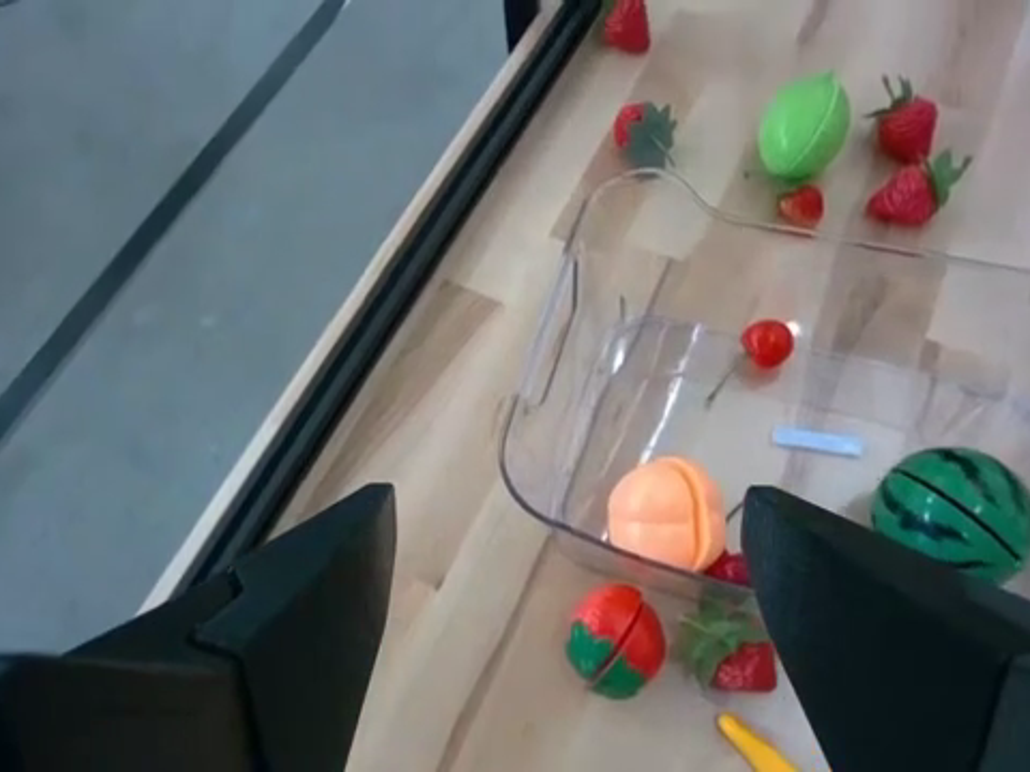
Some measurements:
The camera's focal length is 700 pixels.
Input: If a caption for this image read 'the cherry at 767,342 is on the left, the toy watermelon at 953,511 is on the right', would the caption contain an error?
Output: no
Input: If a tape measure were stretched from the toy watermelon at 953,511 to the peach-coloured fruit at 668,515, which way would it unroll in the image, left or right?
Output: left
Input: Compared with the toy watermelon at 953,511, does the cherry at 767,342 have more room between it and the photo's bottom edge?
Output: yes
